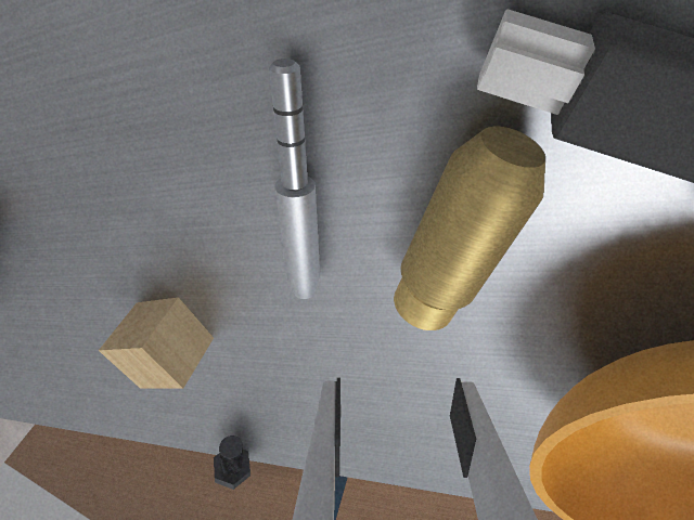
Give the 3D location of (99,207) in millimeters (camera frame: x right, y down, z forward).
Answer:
(-80, -17, 152)

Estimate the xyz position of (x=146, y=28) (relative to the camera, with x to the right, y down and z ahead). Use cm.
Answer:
(-4.4, -5.1, 10.4)

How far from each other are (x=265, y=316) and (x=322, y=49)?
0.322 ft

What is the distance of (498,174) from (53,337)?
0.756 feet

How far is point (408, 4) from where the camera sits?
86 mm

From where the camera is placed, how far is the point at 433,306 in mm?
110

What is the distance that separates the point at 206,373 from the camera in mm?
210

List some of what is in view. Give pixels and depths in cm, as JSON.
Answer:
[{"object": "plug", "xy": [470, 224], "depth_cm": 9.2}, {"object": "bolt", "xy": [231, 463], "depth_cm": 23.9}, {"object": "block", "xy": [157, 345], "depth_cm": 16.4}]

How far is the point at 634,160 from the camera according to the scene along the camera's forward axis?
80 mm

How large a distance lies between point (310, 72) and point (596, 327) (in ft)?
0.324

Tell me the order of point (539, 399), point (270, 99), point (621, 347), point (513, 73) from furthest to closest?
point (539, 399) > point (621, 347) > point (270, 99) > point (513, 73)

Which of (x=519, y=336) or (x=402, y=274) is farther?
(x=519, y=336)

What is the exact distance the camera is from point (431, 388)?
0.169m

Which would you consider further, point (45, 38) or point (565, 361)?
point (565, 361)

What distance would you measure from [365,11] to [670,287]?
9.4 cm

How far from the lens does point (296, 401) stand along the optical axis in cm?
20.4

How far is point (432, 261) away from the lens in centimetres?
10.2

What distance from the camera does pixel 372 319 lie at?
0.496 ft
